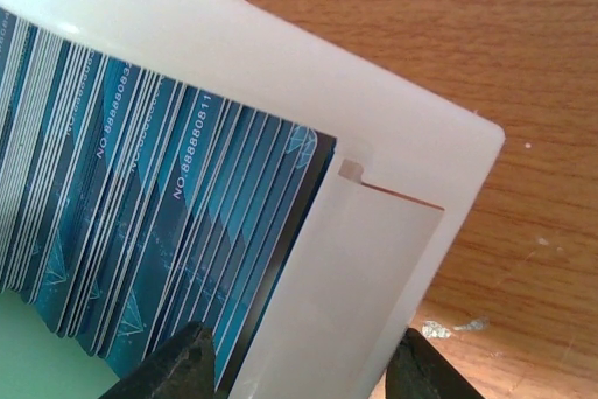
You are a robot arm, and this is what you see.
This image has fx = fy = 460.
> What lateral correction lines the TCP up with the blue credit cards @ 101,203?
2.1 inches to the left
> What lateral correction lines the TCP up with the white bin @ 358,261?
0.4 inches to the right
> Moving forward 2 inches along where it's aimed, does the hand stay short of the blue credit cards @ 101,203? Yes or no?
No
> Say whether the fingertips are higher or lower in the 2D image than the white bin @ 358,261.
Lower
